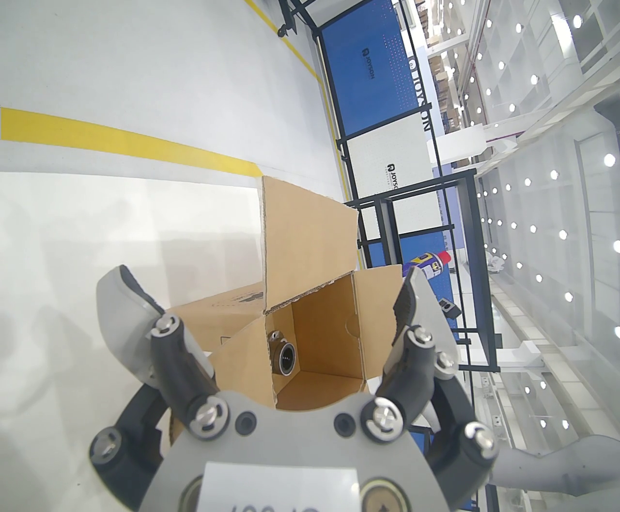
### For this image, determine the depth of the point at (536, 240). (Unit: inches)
About 153 in.

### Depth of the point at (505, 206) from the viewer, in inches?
That's 177 in.

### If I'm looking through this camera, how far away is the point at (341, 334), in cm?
Approximately 49 cm.

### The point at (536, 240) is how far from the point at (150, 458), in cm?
581 cm

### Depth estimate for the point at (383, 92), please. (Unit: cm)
Approximately 271 cm.

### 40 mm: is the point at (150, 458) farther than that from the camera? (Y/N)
Y

